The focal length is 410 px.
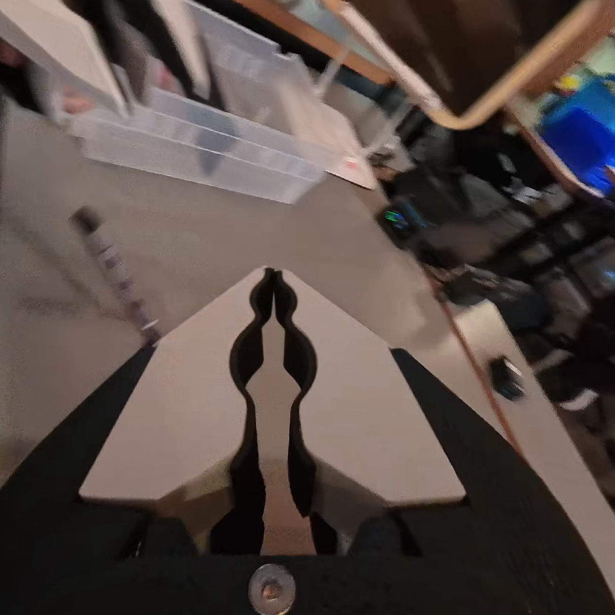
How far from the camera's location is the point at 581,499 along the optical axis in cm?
59.3

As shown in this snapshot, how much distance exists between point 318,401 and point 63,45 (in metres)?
0.135

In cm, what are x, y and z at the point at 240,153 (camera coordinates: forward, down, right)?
(44.5, -17.0, -7.7)

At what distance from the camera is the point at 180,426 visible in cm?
7.5

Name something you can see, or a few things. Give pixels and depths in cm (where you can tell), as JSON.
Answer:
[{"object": "clear plastic box", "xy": [210, 153]}, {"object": "slim dark hub", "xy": [111, 269], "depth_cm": 33.9}]

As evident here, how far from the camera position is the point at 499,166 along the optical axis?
2619 mm

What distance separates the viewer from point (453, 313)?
0.669 meters

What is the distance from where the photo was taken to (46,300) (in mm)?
294

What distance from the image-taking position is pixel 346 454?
7.2cm

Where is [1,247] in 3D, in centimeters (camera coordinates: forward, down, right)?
(29.5, -4.7, -23.7)

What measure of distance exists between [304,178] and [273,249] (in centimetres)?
10.5

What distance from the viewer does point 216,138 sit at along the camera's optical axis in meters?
0.417

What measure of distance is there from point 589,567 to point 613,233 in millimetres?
1935

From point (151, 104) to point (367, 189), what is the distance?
0.454 metres

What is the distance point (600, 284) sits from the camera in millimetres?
3620
